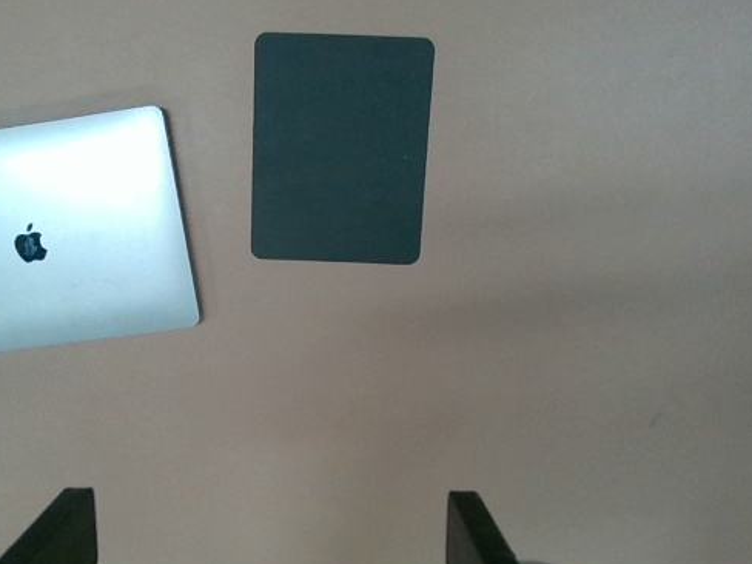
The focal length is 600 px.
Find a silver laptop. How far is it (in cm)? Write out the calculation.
Location: (23, 236)
Opposite edges: (8, 129), (41, 344)
Size in the image = sqrt((41 - 8)^2 + (344 - 129)^2) = 218 px
Actual size ≈ 21.1 cm
Distance = focal length * actual size / size in the image = 600 * 21.1 / 218 = 58.1 cm
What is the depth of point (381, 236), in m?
0.581
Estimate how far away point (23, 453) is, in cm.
63.4
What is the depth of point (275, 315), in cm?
59.9
